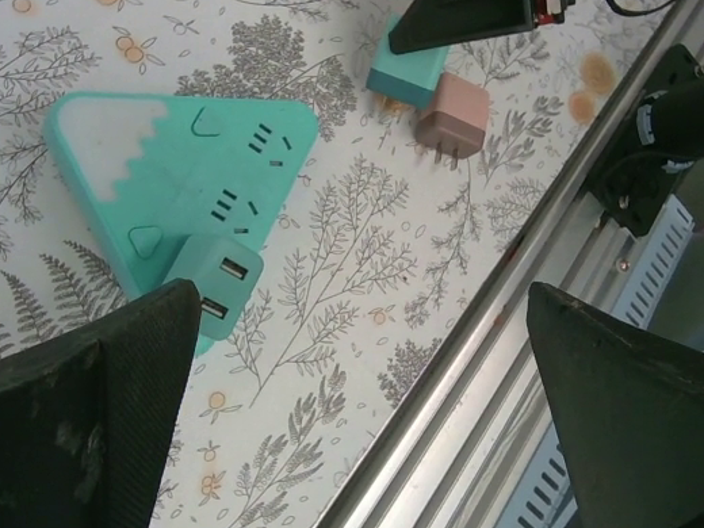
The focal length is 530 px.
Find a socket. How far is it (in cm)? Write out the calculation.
Pixel: (172, 169)
Edge pixels: (48, 146), (267, 236)
Size in the image = √((267 − 48)² + (236 − 146)²) = 237 px
Actual size ≈ 11.0 cm
Distance from the camera = focal length × actual size / size in the image = 530 × 11.0 / 237 = 24.6 cm
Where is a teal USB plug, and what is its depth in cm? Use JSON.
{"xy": [214, 293], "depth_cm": 21.6}
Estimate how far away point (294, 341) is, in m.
0.306
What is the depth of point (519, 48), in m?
0.419
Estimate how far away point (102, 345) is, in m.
0.096
